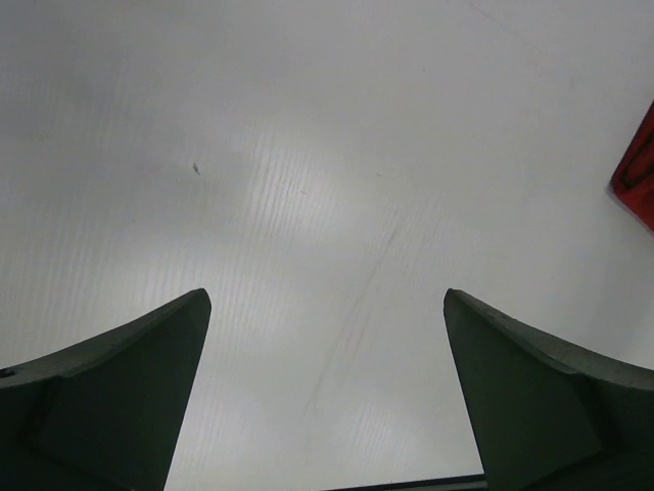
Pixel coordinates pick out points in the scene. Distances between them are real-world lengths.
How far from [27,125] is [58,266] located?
81 mm

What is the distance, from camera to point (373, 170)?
30.3cm

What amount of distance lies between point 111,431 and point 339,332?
0.853 feet

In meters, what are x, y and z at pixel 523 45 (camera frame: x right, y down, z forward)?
(0.163, -0.167, 0.321)

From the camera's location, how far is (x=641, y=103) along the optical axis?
15.58 inches

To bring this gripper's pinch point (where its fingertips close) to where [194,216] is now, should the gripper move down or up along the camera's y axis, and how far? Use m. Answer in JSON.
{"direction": "up", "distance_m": 0.040}

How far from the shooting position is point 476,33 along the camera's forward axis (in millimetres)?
301

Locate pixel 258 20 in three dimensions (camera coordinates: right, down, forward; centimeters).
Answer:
(-3.9, -13.9, 24.2)

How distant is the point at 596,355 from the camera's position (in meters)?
0.084

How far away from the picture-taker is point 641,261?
480 millimetres

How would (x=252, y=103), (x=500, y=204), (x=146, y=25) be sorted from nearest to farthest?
(x=146, y=25) < (x=252, y=103) < (x=500, y=204)

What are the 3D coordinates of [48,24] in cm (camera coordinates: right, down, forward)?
(-13.9, -11.6, 20.5)

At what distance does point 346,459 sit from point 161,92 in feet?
1.157

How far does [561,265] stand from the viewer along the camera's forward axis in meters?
0.423

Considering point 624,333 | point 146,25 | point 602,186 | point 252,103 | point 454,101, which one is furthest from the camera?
point 624,333

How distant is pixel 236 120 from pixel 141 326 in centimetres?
18.1

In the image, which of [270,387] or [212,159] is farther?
[270,387]

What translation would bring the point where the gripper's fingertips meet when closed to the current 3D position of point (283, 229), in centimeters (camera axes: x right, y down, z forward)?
(-2.6, -3.3, 14.0)

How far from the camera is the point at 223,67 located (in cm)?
24.2

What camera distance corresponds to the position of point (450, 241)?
353 millimetres

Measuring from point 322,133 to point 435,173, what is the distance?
105 mm

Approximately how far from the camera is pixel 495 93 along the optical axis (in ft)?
1.064

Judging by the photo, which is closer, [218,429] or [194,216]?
[194,216]

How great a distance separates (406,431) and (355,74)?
0.339 meters

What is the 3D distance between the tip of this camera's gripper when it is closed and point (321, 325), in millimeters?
183

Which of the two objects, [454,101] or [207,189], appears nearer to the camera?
[207,189]

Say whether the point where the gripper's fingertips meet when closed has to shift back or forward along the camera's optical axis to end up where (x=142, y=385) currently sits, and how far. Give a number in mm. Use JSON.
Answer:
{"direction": "back", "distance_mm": 50}
